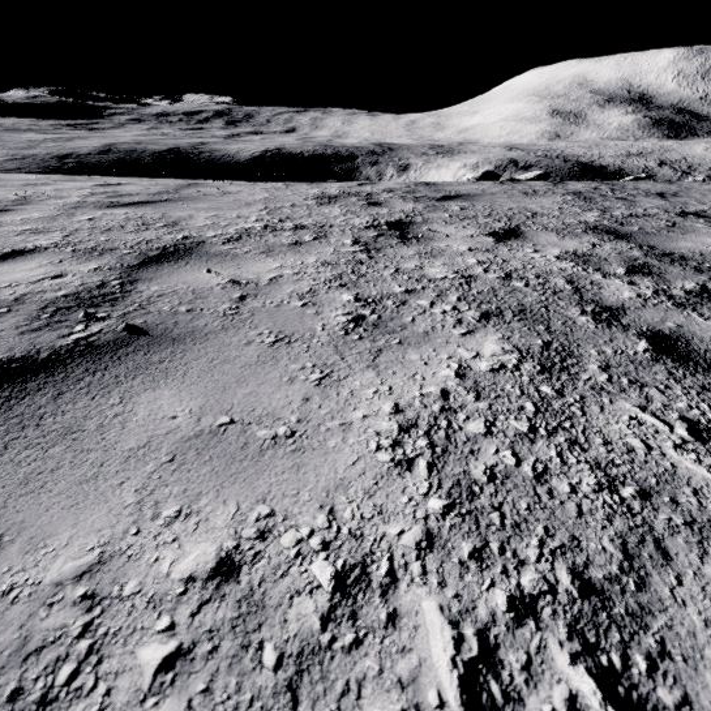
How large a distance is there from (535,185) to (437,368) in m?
7.55

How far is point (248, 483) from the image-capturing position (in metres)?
1.13

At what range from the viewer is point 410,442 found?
50.8 inches

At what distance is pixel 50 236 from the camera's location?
11.1ft

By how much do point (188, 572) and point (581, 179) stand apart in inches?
3375

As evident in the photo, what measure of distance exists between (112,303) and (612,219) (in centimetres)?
513

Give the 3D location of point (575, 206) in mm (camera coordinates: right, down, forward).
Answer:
(2993, -2028, 5553)

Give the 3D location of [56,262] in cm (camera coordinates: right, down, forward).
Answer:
(-199, -62, 277)

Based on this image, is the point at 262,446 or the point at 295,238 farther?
the point at 295,238

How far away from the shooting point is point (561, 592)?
897mm

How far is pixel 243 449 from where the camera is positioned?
1.25 metres

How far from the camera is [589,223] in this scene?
4.49 meters

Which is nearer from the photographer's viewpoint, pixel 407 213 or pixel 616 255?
pixel 616 255

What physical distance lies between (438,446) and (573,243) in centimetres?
317

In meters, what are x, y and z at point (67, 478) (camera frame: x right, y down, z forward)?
(-0.77, 0.32, 1.13)

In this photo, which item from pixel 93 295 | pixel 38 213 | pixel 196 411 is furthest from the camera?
pixel 38 213

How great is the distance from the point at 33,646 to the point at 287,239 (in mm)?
3112

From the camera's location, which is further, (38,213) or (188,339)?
(38,213)

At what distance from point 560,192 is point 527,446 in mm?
7072

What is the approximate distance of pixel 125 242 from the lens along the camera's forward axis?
3.29 m

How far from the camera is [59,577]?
0.90 m

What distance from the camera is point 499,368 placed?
1.69m

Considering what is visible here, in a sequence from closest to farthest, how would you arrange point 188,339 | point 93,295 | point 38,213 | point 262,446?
point 262,446, point 188,339, point 93,295, point 38,213
